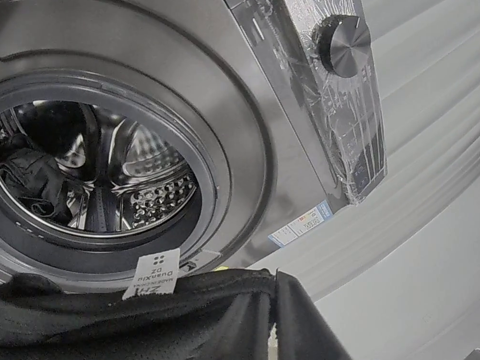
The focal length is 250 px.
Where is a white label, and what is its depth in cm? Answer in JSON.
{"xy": [320, 214], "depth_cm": 41.0}
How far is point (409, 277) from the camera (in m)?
2.001
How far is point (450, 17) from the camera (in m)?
0.800
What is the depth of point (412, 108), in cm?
100.7
